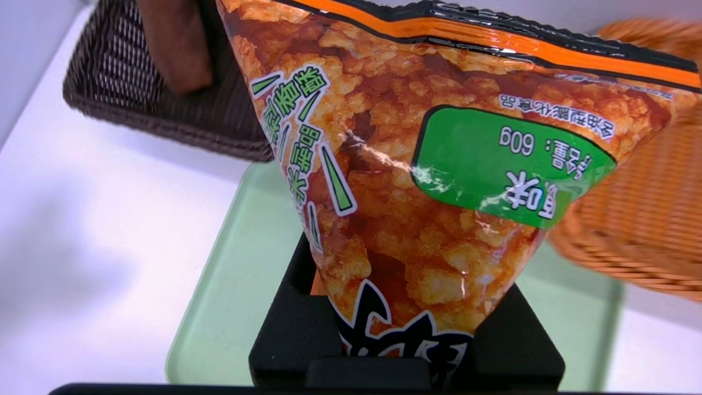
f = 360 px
Between point <665, 87> and point <194, 100>, the one that lies farther from the camera is point <194, 100>.
Ranking point <113, 193> and the snack bag at <417, 165> by depth, the farther comes out as point <113, 193>.
The depth at point <421, 380> is 0.06 m.
The distance from the camera to point <96, 136> is 0.49 m.
